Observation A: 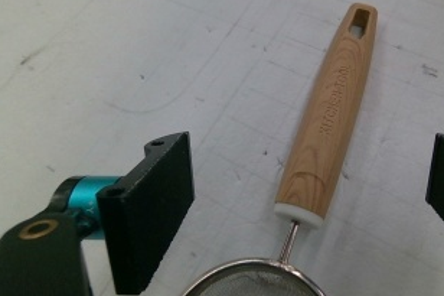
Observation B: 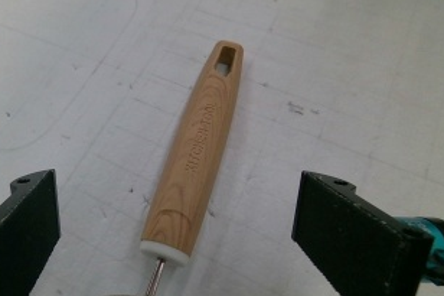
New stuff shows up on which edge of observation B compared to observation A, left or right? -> right
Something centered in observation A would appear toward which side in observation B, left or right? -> left
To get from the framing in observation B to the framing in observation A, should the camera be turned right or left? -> left
